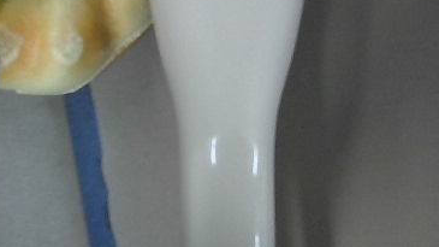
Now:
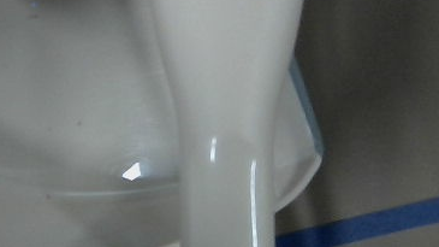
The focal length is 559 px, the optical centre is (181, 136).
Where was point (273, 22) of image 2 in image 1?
moved
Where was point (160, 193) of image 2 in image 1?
out of view
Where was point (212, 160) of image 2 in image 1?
moved
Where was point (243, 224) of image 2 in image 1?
moved
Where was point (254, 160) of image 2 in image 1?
moved
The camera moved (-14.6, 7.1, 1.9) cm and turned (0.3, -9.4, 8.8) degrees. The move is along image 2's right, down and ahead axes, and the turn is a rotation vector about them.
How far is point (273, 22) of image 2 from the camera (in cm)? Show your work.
In image 1: it moved, so can't triangulate
Depth by eye ~ 12.8 cm
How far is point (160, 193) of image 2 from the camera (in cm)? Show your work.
In image 1: out of view, so can't triangulate
Depth by eye ~ 20.6 cm
